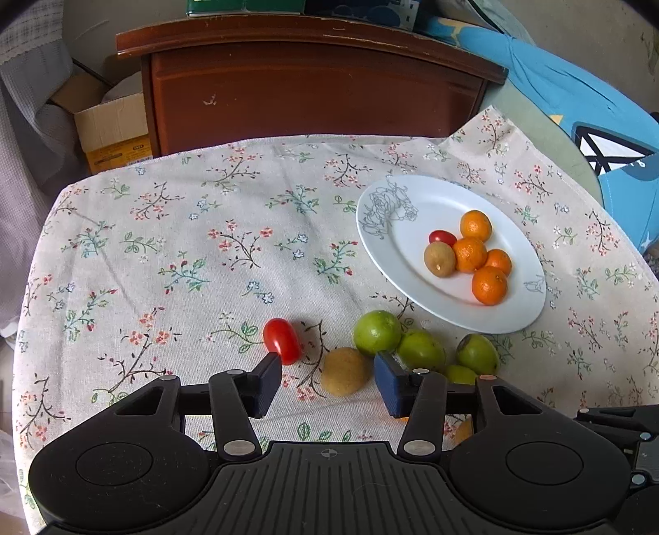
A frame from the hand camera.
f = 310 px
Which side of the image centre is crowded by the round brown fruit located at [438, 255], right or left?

Right

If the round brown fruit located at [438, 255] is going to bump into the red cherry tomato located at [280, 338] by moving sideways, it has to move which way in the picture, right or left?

Left

